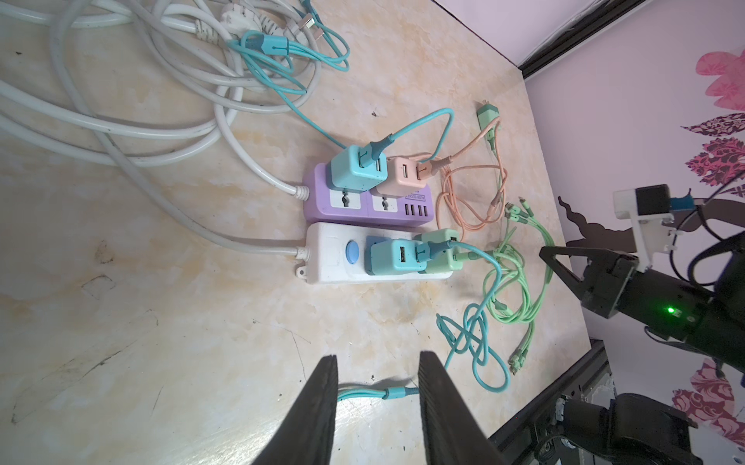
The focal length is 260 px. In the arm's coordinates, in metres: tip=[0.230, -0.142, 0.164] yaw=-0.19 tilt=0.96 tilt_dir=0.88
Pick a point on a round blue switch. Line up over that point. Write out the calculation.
Round blue switch: at (353, 249)
Where the gripper would land: (266, 341)
Gap right in the image: about 0.061 m
Gap up in the image: about 0.074 m
Image right, in the arm's axes = (cos(yaw), sin(yaw)) = (cos(-0.19), sin(-0.19)) = (0.982, -0.189)
Image up, in the arm's axes = (-sin(yaw), cos(yaw)) = (0.189, 0.982)
Move = gap right * image right + gap up * image up = 0.061 * (0.982, -0.189) + 0.074 * (0.189, 0.982) = (0.074, 0.061) m
Target = tip + move = (0.230, -0.142) + (0.074, 0.061) = (0.304, -0.081) m
Distance to move = sqrt(0.074^2 + 0.061^2) = 0.096 m
Lined up to begin with (within 0.02 m)? 0.096 >= 0.02, so no
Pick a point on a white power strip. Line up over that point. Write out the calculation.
White power strip: at (330, 268)
Where the gripper would land: (266, 341)
Gap right in the image: about 0.039 m
Gap up in the image: about 0.055 m
Image right, in the arm's axes = (cos(yaw), sin(yaw)) = (cos(-0.19), sin(-0.19)) = (0.982, -0.189)
Image up, in the arm's axes = (-sin(yaw), cos(yaw)) = (0.189, 0.982)
Move = gap right * image right + gap up * image up = 0.039 * (0.982, -0.189) + 0.055 * (0.189, 0.982) = (0.049, 0.047) m
Target = tip + move = (0.230, -0.142) + (0.049, 0.047) = (0.279, -0.095) m
Distance to move = sqrt(0.049^2 + 0.047^2) = 0.068 m
Lined up to begin with (within 0.02 m)? 0.068 >= 0.02, so no
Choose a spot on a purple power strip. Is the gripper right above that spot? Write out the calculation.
Purple power strip: at (409, 212)
Where the gripper would land: (266, 341)
Gap right in the image: about 0.137 m
Gap up in the image: about 0.126 m
Image right, in the arm's axes = (cos(yaw), sin(yaw)) = (cos(-0.19), sin(-0.19)) = (0.982, -0.189)
Image up, in the arm's axes = (-sin(yaw), cos(yaw)) = (0.189, 0.982)
Move = gap right * image right + gap up * image up = 0.137 * (0.982, -0.189) + 0.126 * (0.189, 0.982) = (0.158, 0.098) m
Target = tip + move = (0.230, -0.142) + (0.158, 0.098) = (0.388, -0.044) m
Distance to move = sqrt(0.158^2 + 0.098^2) = 0.186 m
Lined up (within 0.02 m)? 0.186 >= 0.02, so no
